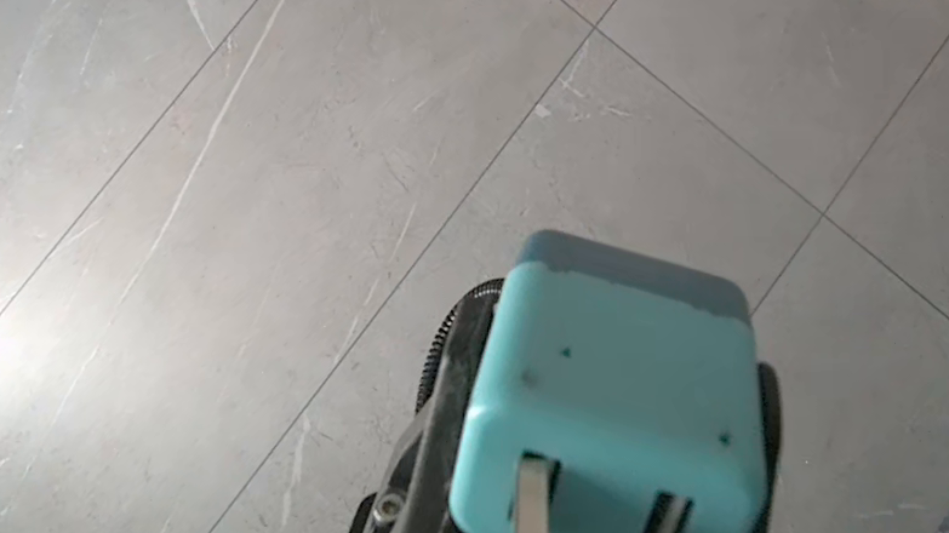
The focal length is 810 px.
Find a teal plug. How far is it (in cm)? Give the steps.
Pixel: (615, 387)
Opposite edges: (476, 376), (764, 458)
Size in pixels = sqrt((764 - 476)**2 + (458 - 376)**2) = 299 px
Physical size ~ 3.9 cm
Distance = focal length * physical size / size in pixels = 810 * 3.9 / 299 = 10.6 cm
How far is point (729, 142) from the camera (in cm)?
70.4
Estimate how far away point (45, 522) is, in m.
0.666
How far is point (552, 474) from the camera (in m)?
0.107
